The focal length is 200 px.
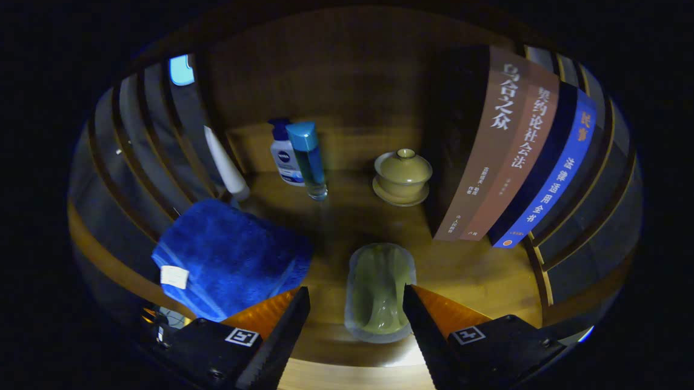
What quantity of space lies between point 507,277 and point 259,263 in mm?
300

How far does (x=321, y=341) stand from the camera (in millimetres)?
151

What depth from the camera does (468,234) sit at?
0.216m

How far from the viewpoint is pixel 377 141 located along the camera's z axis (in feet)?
0.992

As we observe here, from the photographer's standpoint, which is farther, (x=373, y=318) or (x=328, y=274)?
(x=328, y=274)

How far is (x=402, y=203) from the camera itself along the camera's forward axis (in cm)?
27.5

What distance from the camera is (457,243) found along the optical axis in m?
0.227

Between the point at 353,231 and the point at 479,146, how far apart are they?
0.629 ft

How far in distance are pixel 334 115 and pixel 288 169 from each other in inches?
4.74

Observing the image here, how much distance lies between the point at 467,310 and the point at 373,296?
0.287 feet

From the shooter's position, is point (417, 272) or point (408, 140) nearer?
point (417, 272)

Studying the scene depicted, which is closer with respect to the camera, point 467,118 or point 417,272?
point 467,118

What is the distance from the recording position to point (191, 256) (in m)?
0.165

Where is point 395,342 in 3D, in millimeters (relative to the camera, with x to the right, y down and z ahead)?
(47, 172, 144)

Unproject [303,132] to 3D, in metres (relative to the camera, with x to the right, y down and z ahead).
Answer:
(-0.050, -0.082, 0.215)

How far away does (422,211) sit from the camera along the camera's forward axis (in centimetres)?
27.4

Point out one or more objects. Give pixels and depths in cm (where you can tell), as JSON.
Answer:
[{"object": "folded blue towel", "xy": [228, 256], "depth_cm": 17.0}, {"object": "wooden countertop", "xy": [480, 274], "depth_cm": 18.7}, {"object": "saucer", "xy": [402, 200], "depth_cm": 27.2}, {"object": "tall blue-capped bottle", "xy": [309, 159], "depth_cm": 24.6}, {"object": "clear wrapper", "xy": [379, 292]}, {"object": "white tube", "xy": [225, 165], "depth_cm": 27.2}]

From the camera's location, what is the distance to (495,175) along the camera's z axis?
0.144 meters
